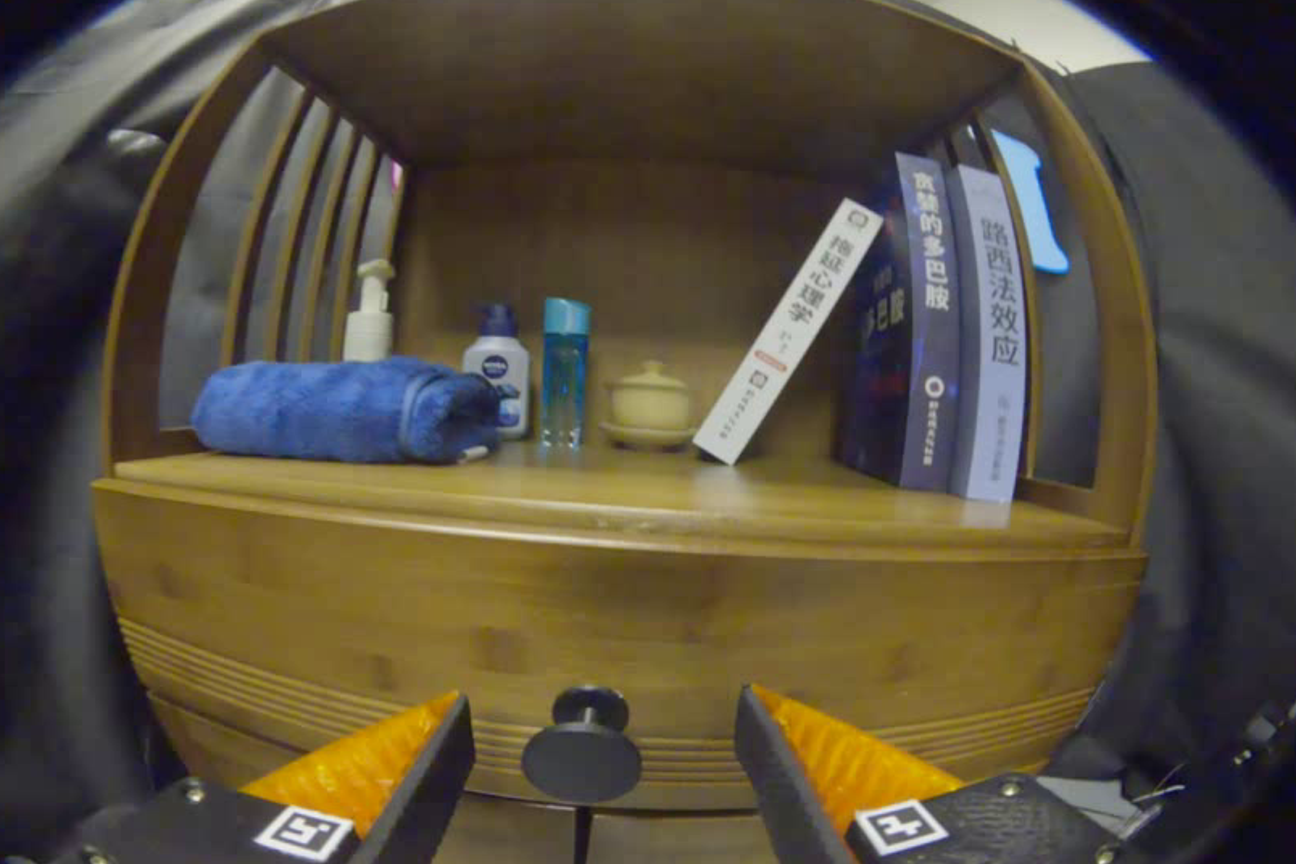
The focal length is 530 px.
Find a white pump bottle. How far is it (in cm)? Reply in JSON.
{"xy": [369, 316], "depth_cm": 41.5}
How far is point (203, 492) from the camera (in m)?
0.187
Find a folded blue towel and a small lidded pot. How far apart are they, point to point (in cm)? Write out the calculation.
Folded blue towel: at (342, 410), depth ≈ 24.0 cm
Small lidded pot: at (652, 403), depth ≈ 40.8 cm
Offset across the image ≈ 17.1 cm
Depth offset = 40.8 - 24.0 = 16.8 cm
Total distance = sqrt(offset across the image^2 + depth offset^2) = sqrt(17.1^2 + 16.8^2) = 24.0 cm
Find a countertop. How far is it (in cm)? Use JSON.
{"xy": [600, 497], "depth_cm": 20.6}
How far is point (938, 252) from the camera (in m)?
0.252
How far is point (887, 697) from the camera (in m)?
0.190
